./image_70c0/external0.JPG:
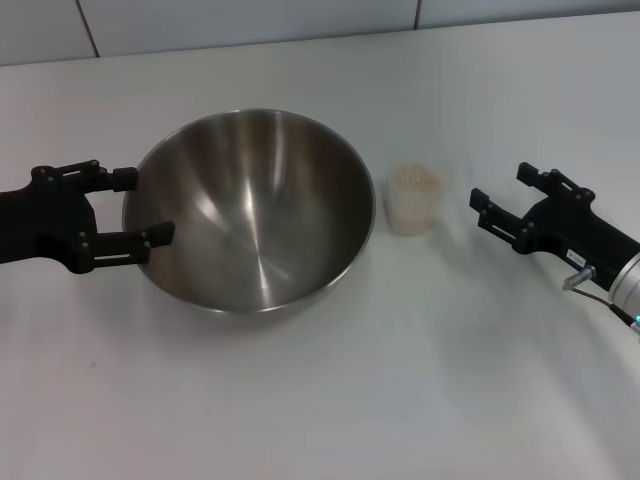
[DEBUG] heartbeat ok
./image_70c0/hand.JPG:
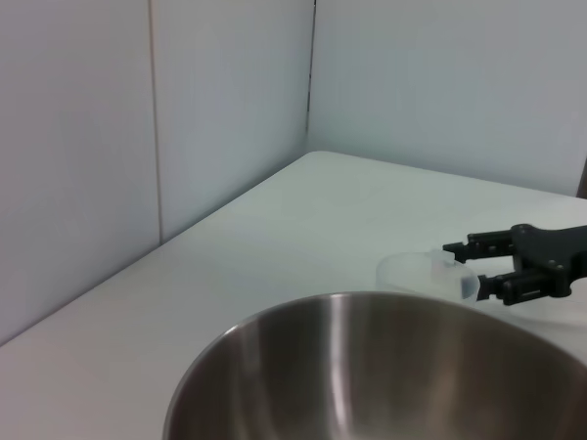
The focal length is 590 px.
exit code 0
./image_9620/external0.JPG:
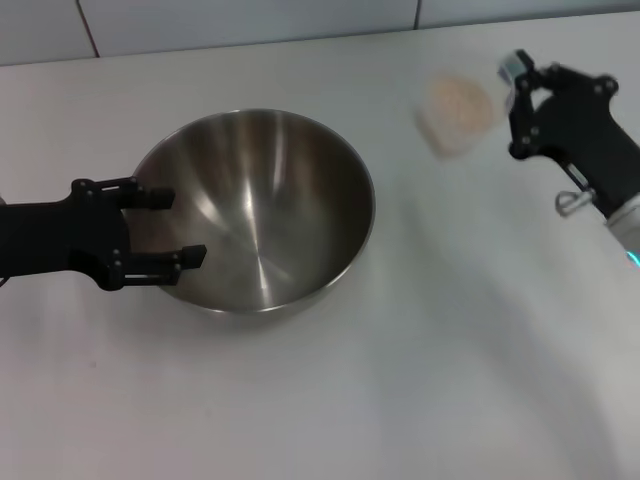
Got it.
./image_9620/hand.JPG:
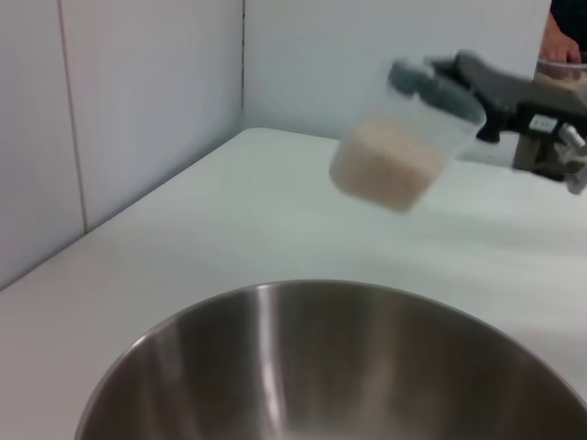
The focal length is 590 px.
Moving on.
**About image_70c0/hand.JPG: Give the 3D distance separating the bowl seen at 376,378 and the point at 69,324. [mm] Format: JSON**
{"result_mm": 254}

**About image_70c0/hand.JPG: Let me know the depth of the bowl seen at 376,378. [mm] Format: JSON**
{"result_mm": 370}

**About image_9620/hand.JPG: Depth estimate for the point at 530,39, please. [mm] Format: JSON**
{"result_mm": 732}

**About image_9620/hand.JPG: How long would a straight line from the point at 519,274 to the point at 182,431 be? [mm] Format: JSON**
{"result_mm": 356}

